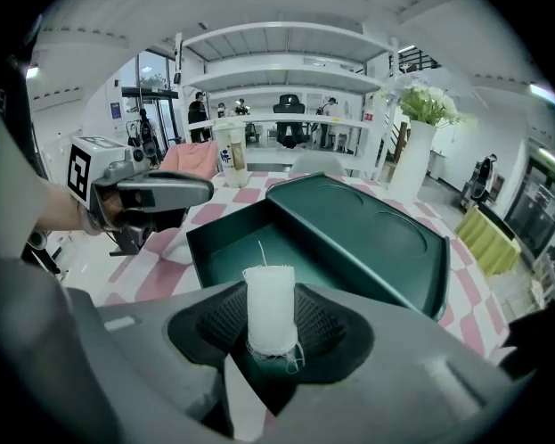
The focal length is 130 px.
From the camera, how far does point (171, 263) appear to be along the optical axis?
18.2 cm

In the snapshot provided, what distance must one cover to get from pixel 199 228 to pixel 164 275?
0.10 metres

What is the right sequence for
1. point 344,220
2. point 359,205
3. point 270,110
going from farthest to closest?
point 270,110, point 359,205, point 344,220

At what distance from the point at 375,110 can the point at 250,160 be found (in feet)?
5.03

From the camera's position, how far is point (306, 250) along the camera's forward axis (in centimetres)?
18.9

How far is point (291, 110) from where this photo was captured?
1732mm

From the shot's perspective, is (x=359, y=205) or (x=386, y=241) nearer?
(x=386, y=241)

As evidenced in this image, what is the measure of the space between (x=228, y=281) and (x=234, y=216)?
8.9cm

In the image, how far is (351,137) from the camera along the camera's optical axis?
304.5 cm

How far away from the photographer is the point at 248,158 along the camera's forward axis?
1.33m

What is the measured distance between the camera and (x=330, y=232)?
0.470 ft

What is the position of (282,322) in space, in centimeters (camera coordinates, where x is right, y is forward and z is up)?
(0.5, 9.3, -7.9)

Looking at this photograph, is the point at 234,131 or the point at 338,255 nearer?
the point at 338,255

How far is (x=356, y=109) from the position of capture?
261.1 centimetres

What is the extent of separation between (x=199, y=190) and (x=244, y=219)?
3.21 inches

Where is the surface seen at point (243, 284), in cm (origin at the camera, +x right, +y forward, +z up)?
(-2.7, 10.1, -5.1)

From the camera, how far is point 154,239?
219 millimetres

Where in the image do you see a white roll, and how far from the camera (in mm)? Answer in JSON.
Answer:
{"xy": [271, 308], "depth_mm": 96}
